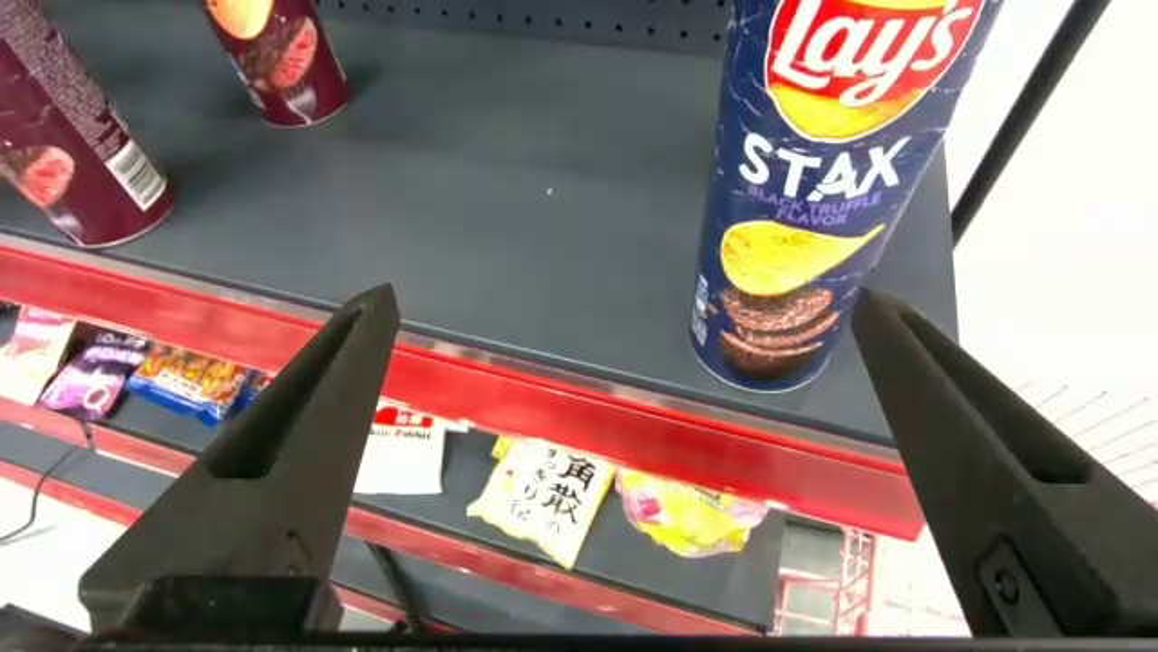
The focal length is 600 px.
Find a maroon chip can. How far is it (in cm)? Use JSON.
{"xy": [272, 35], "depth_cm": 36.6}
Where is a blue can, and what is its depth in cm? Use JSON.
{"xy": [845, 69], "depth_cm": 14.1}
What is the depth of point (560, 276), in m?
0.311
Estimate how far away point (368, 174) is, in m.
0.377
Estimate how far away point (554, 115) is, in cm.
40.8
